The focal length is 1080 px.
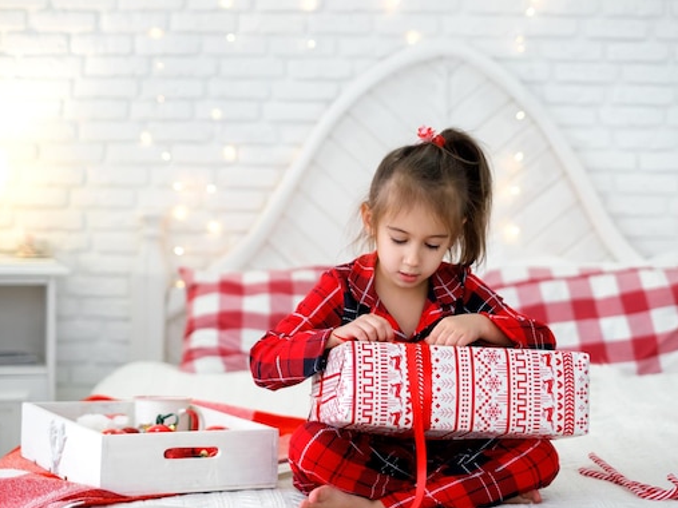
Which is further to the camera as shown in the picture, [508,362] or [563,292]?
[563,292]

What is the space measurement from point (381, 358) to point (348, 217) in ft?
5.70

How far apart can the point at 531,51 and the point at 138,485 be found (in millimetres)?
2128

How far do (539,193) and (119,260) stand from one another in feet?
4.20

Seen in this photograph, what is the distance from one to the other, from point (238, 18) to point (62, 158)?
670 mm

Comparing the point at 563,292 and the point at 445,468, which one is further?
the point at 563,292

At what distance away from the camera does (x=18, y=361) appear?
113 inches

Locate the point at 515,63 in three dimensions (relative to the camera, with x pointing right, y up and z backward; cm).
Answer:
(54, 58, -330)

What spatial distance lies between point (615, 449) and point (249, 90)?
1.66 metres

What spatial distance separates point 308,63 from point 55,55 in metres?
0.75

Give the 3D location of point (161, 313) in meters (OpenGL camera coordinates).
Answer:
(-0.51, -0.17, -3.12)

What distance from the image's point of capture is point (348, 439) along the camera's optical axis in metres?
1.67

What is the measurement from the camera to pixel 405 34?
3.27 metres

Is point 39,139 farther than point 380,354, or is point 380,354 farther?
point 39,139

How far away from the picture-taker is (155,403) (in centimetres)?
202

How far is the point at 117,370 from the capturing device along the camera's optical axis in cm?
295

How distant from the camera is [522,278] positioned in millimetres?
2985

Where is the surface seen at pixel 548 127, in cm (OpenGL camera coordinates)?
(63, 38, -324)

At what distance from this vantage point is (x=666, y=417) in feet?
7.66

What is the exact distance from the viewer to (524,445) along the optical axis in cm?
167

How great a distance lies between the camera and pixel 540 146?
327 centimetres
